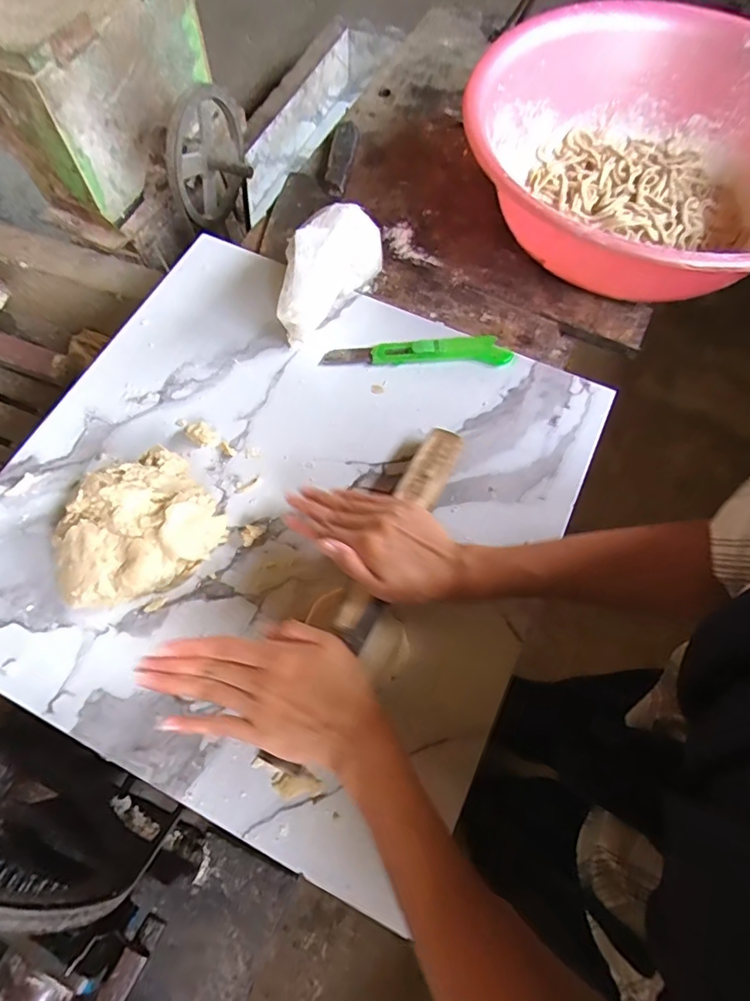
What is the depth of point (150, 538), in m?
0.384
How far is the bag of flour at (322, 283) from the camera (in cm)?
50.7
